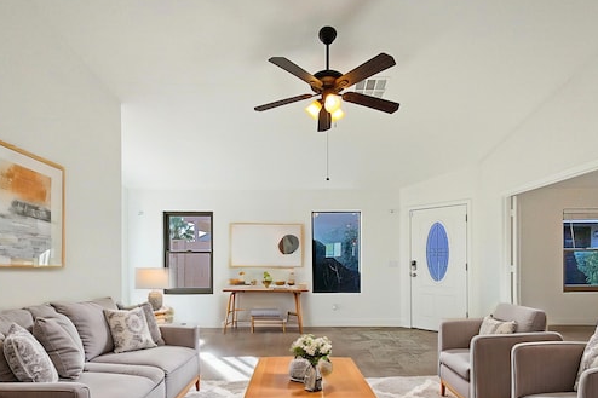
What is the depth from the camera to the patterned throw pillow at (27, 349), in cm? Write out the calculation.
Opposite edges: (13, 322), (50, 382)
Physical size parallel to the image plane ≈ 33.6 cm
Size in the image = √((50 − 13)² + (382 − 322)²) = 70 px
Focal length ≈ 420 px
Depth = focal length × physical size / size in the image = 420 × 33.6 / 70 = 201.6 cm
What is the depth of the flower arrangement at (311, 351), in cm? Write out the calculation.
Opposite edges: (290, 349), (332, 349)
Physical size parallel to the image plane ≈ 24.9 cm
Size in the image = 332 − 290 = 42 px
Depth = focal length × physical size / size in the image = 420 × 24.9 / 42 = 249.0 cm
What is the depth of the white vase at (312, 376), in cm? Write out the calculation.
Opposite edges: (310, 364), (310, 391)
Physical size parallel to the image plane ≈ 15.6 cm
Size in the image = 391 − 364 = 27 px
Depth = focal length × physical size / size in the image = 420 × 15.6 / 27 = 242.7 cm
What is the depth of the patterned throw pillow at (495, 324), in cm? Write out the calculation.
Opposite edges: (480, 325), (517, 325)
Physical size parallel to the image plane ≈ 28.8 cm
Size in the image = 517 − 480 = 37 px
Depth = focal length × physical size / size in the image = 420 × 28.8 / 37 = 326.9 cm
